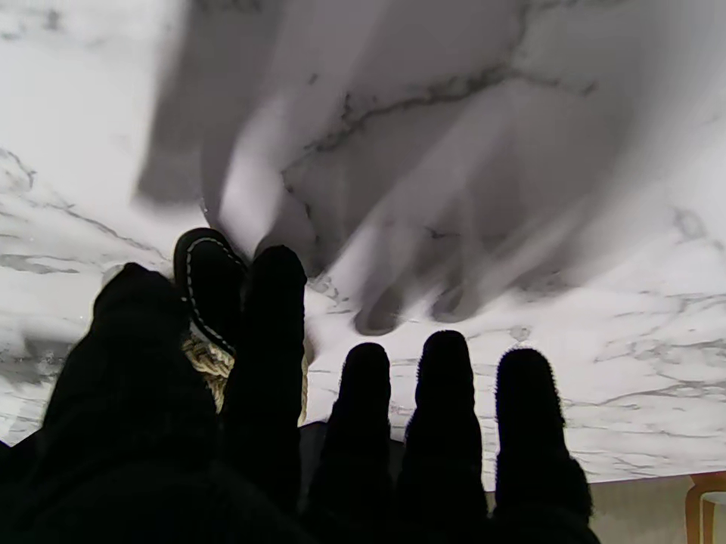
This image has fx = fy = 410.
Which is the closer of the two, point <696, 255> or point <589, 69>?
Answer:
The closer one is point <589, 69>.
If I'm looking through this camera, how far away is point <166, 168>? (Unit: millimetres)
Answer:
Close to 105 millimeters.
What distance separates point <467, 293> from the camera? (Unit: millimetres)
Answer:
148 millimeters or so.
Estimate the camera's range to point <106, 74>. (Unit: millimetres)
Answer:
Roughly 84 millimeters.
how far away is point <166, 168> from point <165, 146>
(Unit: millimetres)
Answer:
8 millimeters or so.
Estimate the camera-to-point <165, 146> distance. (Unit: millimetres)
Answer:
Looks like 99 millimeters.
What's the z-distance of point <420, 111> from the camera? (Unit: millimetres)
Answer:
Looks like 89 millimeters.
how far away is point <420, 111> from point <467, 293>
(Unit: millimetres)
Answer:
approx 76 millimeters
